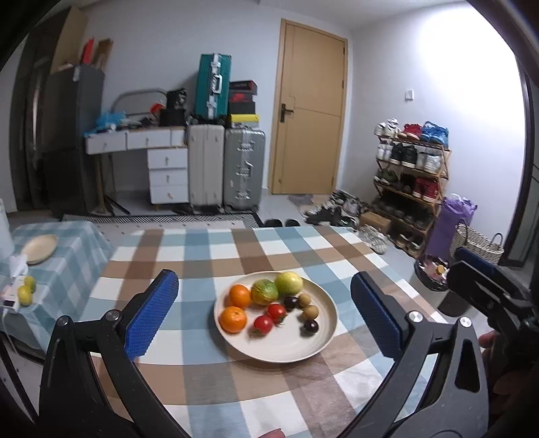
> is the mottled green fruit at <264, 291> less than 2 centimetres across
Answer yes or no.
no
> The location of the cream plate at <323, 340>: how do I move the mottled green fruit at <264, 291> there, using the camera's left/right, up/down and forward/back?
8.9 centimetres right; 6.5 centimetres down; 5.9 centimetres back
